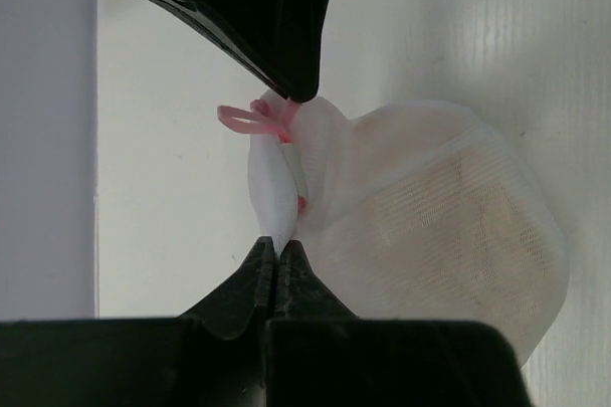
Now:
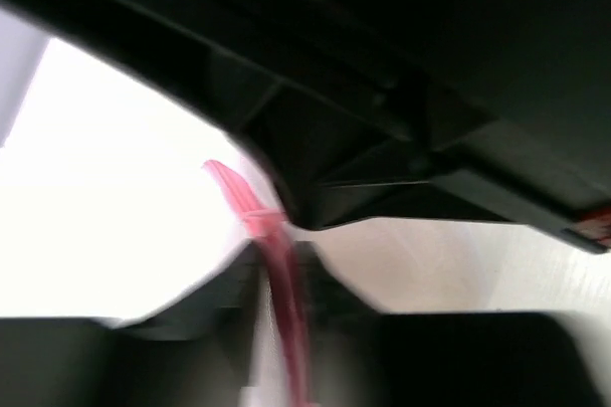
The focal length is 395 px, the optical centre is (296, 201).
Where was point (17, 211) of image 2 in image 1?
[118, 242]
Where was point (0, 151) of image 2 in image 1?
[91, 203]
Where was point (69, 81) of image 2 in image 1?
[117, 125]
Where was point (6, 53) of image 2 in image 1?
[68, 125]
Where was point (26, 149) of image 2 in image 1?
[107, 192]
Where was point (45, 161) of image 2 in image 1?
[122, 194]
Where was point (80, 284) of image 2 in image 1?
[179, 276]
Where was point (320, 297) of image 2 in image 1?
on the gripper
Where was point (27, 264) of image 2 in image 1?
[138, 279]
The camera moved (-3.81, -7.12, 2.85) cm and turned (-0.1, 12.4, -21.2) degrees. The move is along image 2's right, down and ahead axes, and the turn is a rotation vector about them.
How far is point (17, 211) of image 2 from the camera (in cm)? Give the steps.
Match in image 1: (118, 242)
Lens distortion: small
With the camera's turn undone = (118, 242) rotated by (0.1, -12.4, 21.2) degrees = (1, 153)
Disparity in y = 153 - 211 = -58 px
Pixels from centre = 153 - 201 = -48 px
Depth = (focal length × move down - pixels from centre × move ahead) / disparity = (395 × (-7.12) - (-48) × 2.85) / (-58) = (-2812.4 - (-136.8)) / (-58) = -2675.6 / (-58) = 46.1 cm
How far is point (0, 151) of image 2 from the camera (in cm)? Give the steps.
Match in image 1: (91, 203)
Lens distortion: small
With the camera's turn undone = (91, 203) rotated by (0.1, -12.4, 21.2) degrees = (-15, 100)
Disparity in y = 100 - 151 = -51 px
Pixels from centre = 100 - 201 = -101 px
Depth = (focal length × move down - pixels from centre × move ahead) / disparity = (395 × (-7.12) - (-101) × 2.85) / (-51) = (-2812.4 - (-287.85)) / (-51) = -2524.55 / (-51) = 49.5 cm
